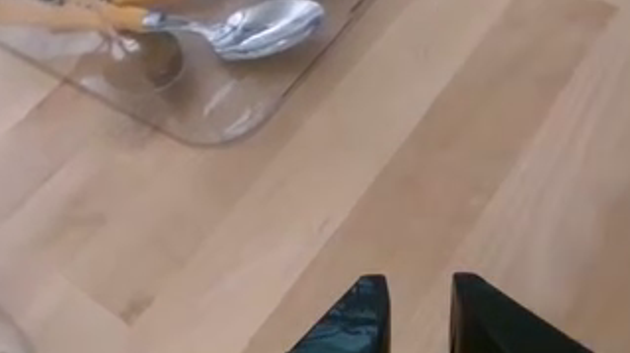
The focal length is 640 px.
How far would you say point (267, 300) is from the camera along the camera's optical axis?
0.250 metres

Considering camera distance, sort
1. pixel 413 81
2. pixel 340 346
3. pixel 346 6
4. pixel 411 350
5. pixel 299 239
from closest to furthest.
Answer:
pixel 340 346 → pixel 411 350 → pixel 299 239 → pixel 413 81 → pixel 346 6

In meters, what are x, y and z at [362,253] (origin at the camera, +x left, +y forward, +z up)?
(-0.019, 0.254, -0.031)

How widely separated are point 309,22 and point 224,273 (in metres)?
0.132

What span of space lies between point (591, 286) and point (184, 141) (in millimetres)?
191

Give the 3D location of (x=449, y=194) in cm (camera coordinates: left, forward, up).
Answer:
(-5.6, 26.2, -0.7)

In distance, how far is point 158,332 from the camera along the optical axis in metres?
0.252

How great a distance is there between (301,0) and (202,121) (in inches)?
3.13

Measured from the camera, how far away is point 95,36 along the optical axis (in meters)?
0.359

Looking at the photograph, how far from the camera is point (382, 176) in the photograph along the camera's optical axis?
273mm

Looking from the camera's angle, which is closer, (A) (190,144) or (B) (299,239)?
(B) (299,239)

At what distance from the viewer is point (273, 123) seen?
30.5 cm

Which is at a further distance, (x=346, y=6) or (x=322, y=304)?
(x=346, y=6)

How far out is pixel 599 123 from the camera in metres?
0.267

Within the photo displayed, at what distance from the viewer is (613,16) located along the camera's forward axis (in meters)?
0.300

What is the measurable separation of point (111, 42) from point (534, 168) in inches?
9.12

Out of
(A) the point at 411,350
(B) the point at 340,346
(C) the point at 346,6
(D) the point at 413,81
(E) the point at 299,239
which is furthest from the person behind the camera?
(C) the point at 346,6

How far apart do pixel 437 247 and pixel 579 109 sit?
9.1 centimetres

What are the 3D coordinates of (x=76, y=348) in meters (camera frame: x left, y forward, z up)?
(0.094, 0.255, -0.068)

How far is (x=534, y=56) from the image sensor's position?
0.971 feet

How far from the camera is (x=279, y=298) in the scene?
249 mm

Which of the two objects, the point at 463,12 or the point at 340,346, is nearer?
the point at 340,346

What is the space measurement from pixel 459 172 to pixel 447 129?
0.080ft
